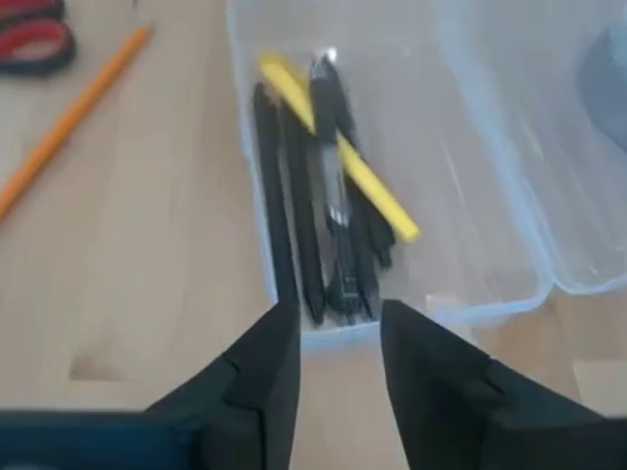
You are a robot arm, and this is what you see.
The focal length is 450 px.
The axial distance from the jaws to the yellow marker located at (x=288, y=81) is 17.6 centimetres.
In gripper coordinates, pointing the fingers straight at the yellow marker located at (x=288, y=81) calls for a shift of 1.9 centimetres to the left and 5.7 centimetres up.
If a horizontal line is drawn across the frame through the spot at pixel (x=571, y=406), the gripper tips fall above it.
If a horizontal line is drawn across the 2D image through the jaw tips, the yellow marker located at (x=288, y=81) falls above it.
